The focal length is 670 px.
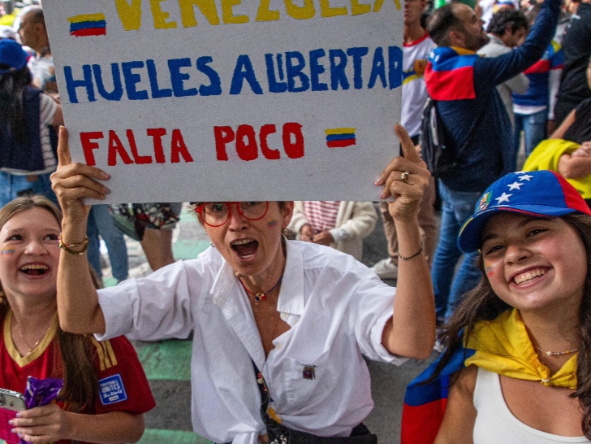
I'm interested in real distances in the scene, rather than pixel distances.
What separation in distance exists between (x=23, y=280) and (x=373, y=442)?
3.90 feet

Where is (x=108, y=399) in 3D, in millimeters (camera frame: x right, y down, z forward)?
(-601, 569, 2122)

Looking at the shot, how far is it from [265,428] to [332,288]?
1.43 feet

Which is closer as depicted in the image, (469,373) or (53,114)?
(469,373)

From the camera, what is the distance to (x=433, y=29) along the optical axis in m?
4.55

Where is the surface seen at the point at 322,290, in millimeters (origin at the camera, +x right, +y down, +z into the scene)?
(75, 192, 1878)

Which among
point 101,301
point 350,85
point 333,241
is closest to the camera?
point 350,85

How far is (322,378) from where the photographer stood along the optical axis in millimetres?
1840

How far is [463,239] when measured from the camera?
6.01 ft

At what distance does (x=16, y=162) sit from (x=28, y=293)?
2408mm

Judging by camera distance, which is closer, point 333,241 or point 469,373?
point 469,373

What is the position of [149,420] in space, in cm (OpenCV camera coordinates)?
(-82, 111, 373)

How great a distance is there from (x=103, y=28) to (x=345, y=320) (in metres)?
0.98

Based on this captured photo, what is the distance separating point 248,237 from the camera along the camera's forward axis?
180cm

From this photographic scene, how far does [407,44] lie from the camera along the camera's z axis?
5.08 m

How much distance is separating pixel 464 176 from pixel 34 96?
2.70 metres

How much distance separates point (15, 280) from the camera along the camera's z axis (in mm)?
2101

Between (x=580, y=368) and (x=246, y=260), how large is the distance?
2.92 ft

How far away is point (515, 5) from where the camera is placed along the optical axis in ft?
36.8

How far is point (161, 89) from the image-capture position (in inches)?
62.6

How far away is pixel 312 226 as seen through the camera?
408cm

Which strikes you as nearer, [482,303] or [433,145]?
[482,303]

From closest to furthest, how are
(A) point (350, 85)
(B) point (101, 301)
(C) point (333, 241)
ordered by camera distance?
1. (A) point (350, 85)
2. (B) point (101, 301)
3. (C) point (333, 241)
